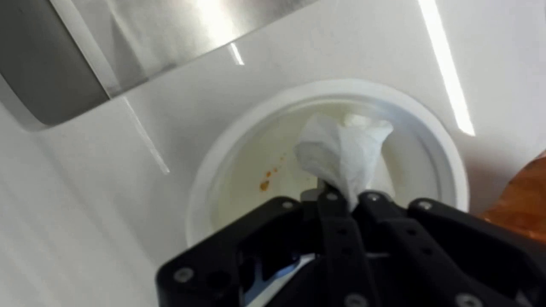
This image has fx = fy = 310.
The crumpled white tissue at (341,149) is at a depth of 0.141 m.
The spot at (406,83) lies at a distance from the crumpled white tissue at (341,149) of about 0.107 m.
Of the spot at (16,183) and the spot at (133,62), nearest the camera position is the spot at (16,183).
From the lens, the spot at (406,83) is about 0.216 m away.
The depth of the spot at (529,199) is 0.172 m.
A straight line from the spot at (529,199) to the spot at (477,223) would be 0.096 m long.
The spot at (54,62) is at a depth of 0.309 m.
